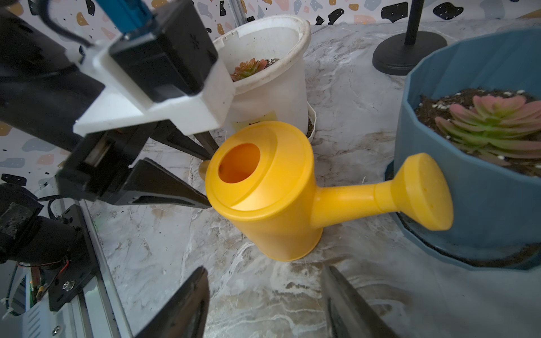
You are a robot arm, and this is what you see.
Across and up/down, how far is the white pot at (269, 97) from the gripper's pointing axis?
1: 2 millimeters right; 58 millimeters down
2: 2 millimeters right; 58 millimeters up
2
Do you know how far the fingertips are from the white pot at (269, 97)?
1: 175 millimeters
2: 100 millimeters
1
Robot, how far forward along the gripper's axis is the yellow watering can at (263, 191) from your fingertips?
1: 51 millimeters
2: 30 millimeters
1
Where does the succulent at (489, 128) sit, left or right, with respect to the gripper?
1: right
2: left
1
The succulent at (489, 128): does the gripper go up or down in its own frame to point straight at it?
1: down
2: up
2
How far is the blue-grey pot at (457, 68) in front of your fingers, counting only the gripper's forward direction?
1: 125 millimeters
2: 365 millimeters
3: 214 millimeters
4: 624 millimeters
1
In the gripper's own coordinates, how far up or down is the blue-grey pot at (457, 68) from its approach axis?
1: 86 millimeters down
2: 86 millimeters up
2
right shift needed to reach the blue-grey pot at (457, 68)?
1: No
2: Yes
2
